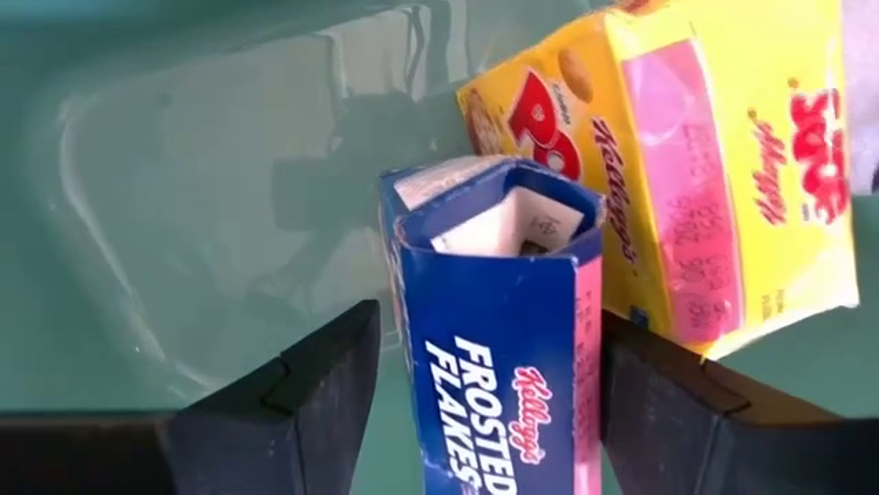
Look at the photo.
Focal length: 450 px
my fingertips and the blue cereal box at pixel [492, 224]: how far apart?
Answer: 3cm
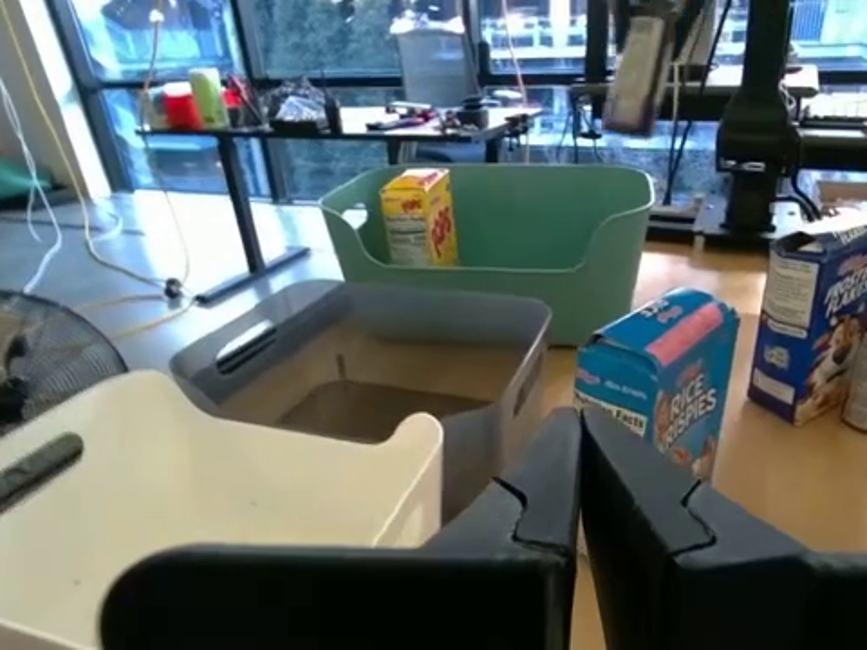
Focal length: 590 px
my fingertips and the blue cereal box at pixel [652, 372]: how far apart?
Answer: 12cm
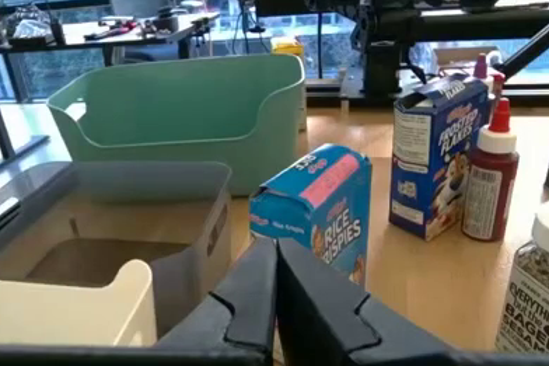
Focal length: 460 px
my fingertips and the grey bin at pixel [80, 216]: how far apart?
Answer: 38cm
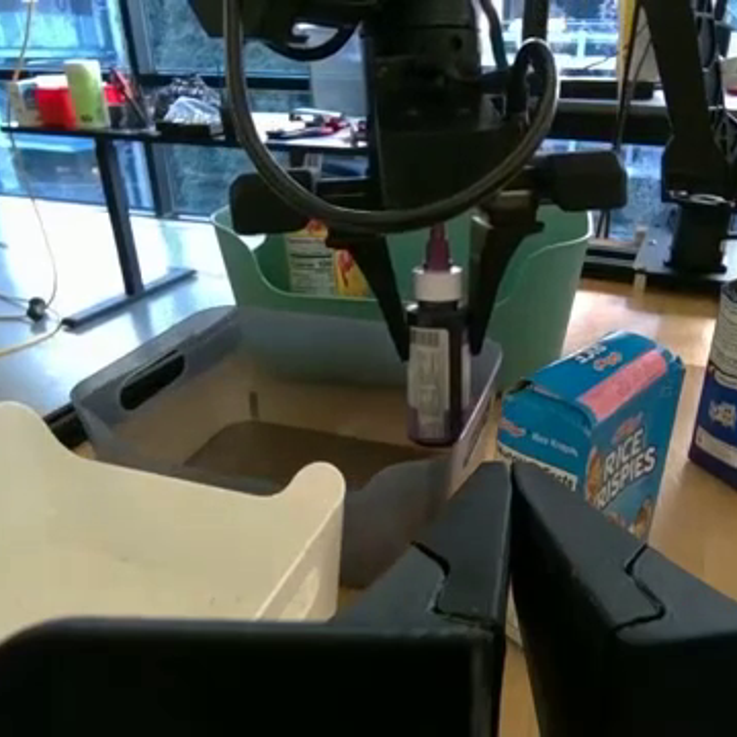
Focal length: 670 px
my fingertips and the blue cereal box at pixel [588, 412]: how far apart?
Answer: 12cm
